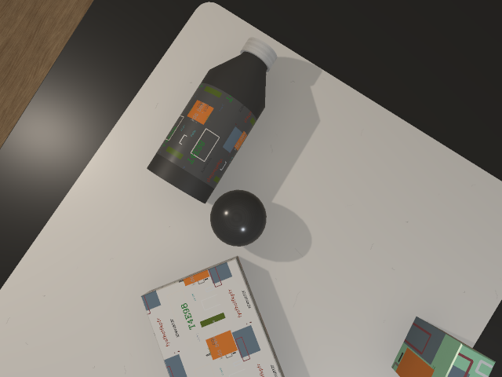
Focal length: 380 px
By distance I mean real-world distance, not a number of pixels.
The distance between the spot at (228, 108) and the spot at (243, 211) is 8.2 cm.
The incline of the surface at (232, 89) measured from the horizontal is 7 deg.
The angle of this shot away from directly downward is 5 deg.
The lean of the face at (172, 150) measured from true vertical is 65 deg.
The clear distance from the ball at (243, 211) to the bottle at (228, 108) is 0.6 cm.
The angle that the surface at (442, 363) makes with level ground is 90 deg.
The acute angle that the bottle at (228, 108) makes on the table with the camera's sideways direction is 59 deg.
